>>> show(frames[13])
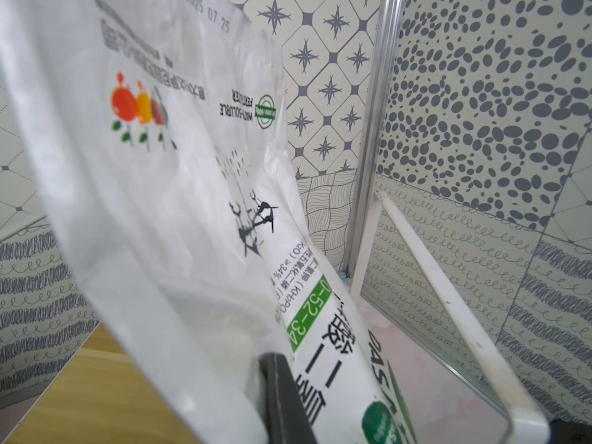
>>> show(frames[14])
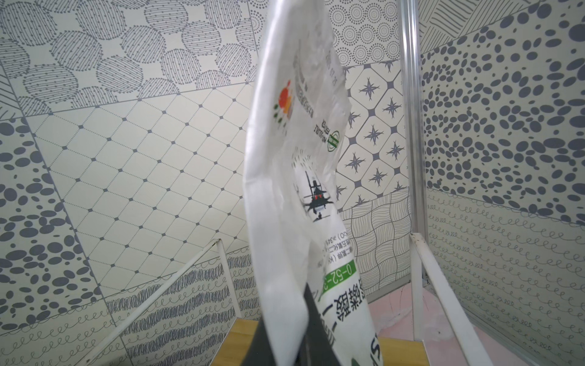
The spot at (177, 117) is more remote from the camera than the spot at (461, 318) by 26.2 centimetres.
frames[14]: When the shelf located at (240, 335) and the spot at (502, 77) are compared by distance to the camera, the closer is the shelf located at (240, 335).
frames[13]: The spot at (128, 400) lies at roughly 23.6 centimetres from the camera.
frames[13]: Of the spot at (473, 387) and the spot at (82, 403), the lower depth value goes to the spot at (82, 403).
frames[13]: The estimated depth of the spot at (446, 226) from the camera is 59.6 centimetres.
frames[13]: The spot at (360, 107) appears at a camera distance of 65.3 centimetres.
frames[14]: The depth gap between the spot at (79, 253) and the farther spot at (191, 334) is 8.9 centimetres.
